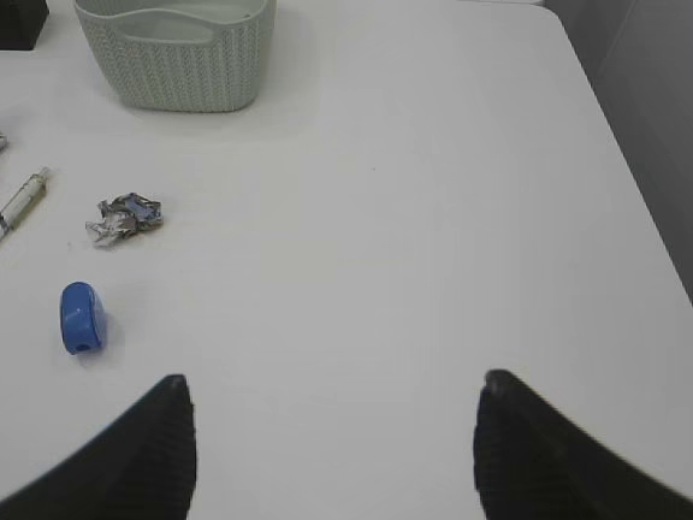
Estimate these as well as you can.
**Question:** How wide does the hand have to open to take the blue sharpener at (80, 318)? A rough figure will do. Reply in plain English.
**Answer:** Probably around 3 cm.

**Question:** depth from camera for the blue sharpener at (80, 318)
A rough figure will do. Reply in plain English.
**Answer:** Close to 35 cm.

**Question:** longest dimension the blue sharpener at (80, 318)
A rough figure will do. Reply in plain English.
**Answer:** close to 4 cm

